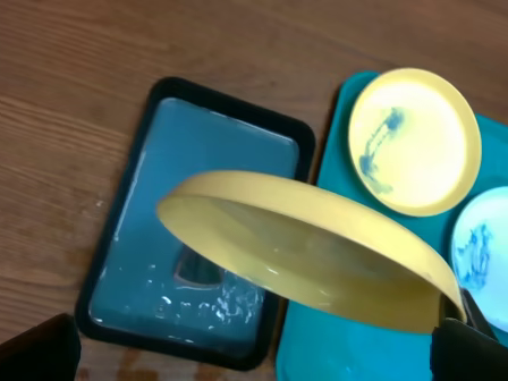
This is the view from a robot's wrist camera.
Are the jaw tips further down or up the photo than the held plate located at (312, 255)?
In the photo, the jaw tips appear further down.
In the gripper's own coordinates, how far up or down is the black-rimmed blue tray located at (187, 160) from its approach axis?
Move the gripper 0.063 m down.
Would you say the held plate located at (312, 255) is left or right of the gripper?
Looks like right.
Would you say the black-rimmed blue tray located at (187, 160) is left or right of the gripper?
Looks like left.
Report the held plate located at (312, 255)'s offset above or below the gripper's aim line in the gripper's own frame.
Shift 0.069 m down.
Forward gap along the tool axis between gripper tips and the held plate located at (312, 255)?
About 0.140 m.
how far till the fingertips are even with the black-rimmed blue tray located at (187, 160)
0.318 m forward.
